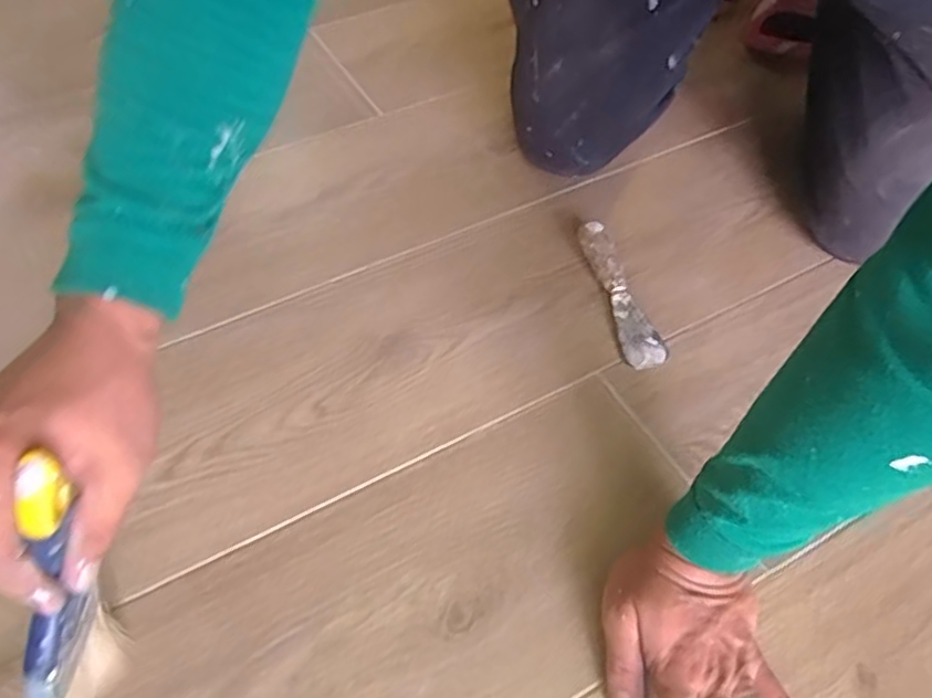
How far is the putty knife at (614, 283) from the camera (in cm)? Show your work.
Opposite edges: (579, 225), (654, 368)
Physical size parallel to the image plane ≈ 15.0 cm
Size in the image = √((654 - 579)² + (368 - 225)²) = 161 px
Focal length ≈ 650 px
Depth = focal length · physical size / size in the image = 650 · 15.0 / 161 = 60.6 cm
